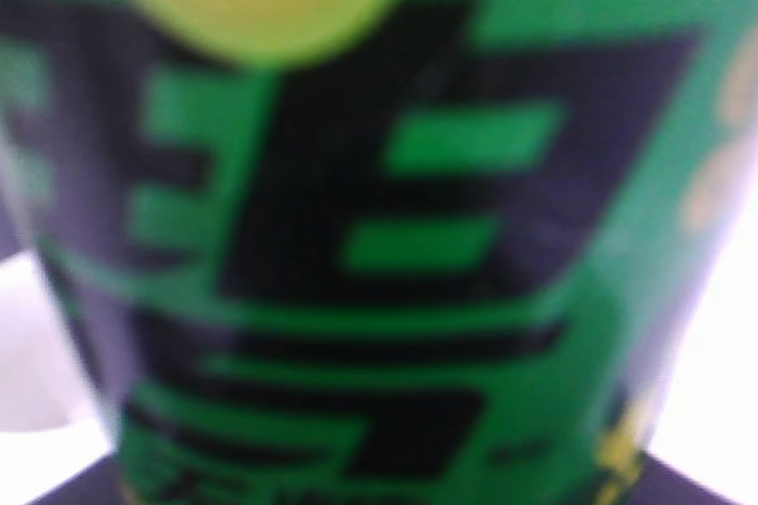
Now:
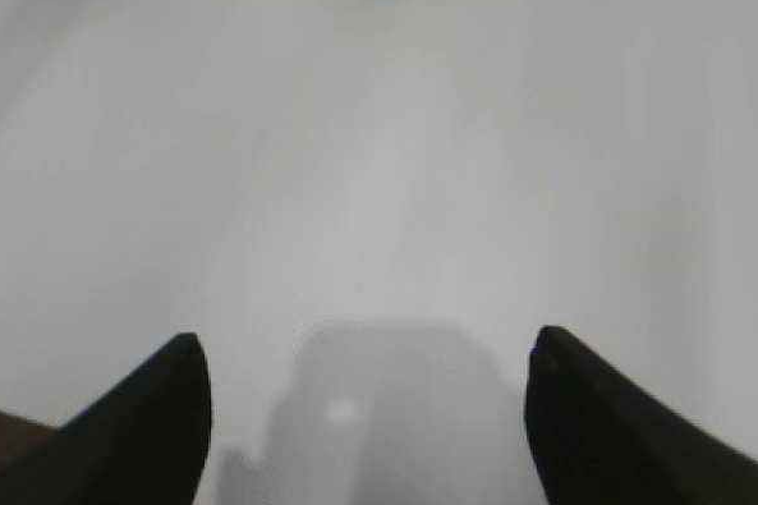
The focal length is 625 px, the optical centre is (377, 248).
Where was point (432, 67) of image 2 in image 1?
out of view
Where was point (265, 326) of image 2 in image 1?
out of view
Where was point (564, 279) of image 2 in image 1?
out of view
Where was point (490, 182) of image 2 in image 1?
out of view
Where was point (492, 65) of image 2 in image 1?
out of view
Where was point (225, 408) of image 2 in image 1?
out of view
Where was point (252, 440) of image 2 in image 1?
out of view
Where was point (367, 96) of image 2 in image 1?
out of view
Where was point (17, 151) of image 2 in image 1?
out of view
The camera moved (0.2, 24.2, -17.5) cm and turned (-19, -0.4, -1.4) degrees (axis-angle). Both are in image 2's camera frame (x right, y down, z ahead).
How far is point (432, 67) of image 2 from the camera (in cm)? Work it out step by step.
Same point in image 1: out of view, so can't triangulate
Estimated depth ≈ 35.9 cm
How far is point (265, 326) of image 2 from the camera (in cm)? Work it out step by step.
Same point in image 1: out of view, so can't triangulate
Estimated depth ≈ 29.2 cm
